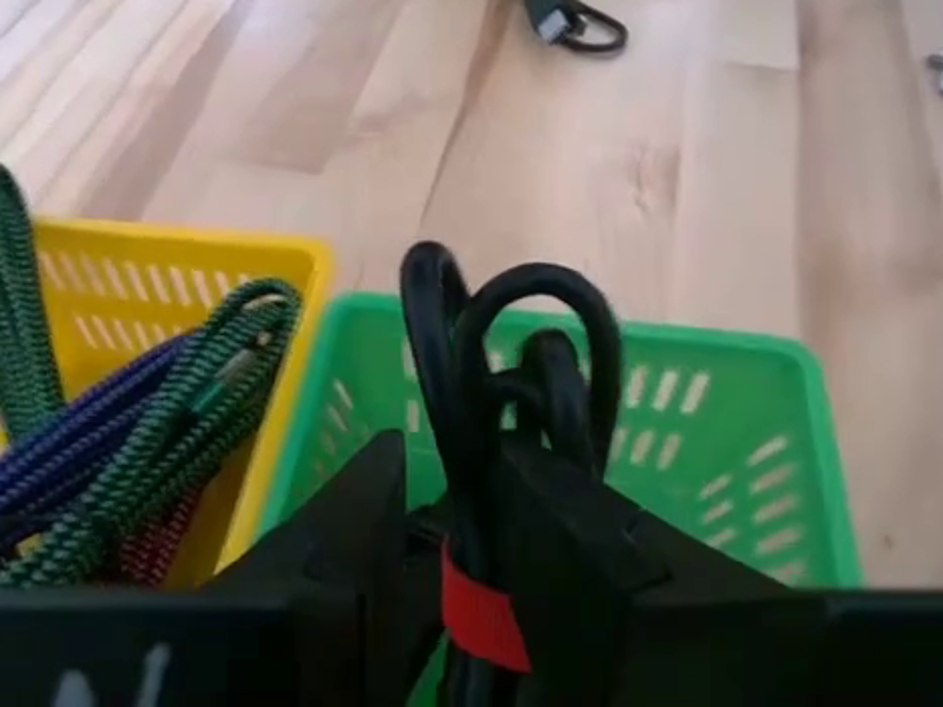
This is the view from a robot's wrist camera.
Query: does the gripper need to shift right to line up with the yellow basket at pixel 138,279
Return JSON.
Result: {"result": false}
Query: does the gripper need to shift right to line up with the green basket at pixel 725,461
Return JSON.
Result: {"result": true}
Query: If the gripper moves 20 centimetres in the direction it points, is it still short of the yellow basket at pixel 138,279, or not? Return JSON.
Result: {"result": false}
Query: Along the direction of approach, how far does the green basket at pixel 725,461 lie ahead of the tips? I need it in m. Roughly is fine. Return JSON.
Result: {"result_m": 0.05}
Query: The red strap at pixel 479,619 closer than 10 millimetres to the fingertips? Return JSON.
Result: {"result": false}
